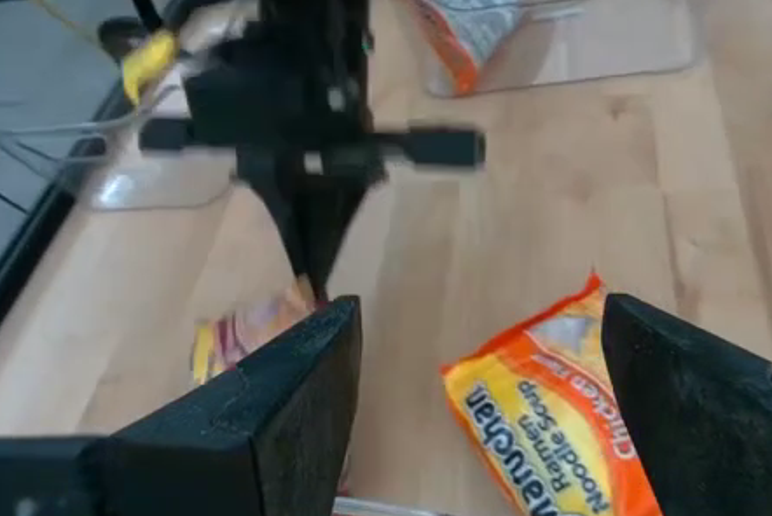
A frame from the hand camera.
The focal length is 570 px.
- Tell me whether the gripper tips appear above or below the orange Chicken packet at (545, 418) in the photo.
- Above
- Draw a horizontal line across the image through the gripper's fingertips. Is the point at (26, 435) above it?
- No
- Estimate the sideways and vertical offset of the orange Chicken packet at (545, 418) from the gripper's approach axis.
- Right 1.7 in / down 4.9 in
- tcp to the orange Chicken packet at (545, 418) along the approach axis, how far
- 5.1 in
